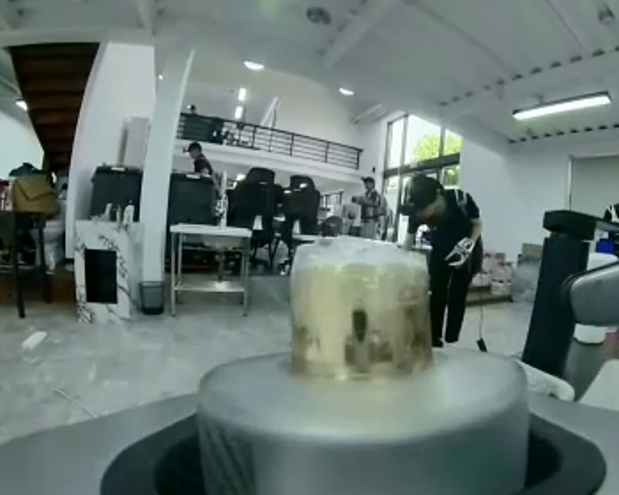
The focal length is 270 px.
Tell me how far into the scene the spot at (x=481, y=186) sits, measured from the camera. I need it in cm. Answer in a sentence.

Looking through the camera, the spot at (x=481, y=186) is about 479 cm away.

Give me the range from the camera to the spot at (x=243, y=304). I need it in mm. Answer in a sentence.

In this image, the depth of the spot at (x=243, y=304) is roughly 3029 mm.

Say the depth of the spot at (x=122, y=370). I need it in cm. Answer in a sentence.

The camera sees the spot at (x=122, y=370) at a depth of 158 cm.

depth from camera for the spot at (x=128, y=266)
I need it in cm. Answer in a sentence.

The camera sees the spot at (x=128, y=266) at a depth of 220 cm.

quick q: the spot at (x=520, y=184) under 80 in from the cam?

No

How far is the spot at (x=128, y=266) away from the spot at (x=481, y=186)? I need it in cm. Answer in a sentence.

The Euclidean distance from the spot at (x=128, y=266) to the spot at (x=481, y=186) measures 593 cm.

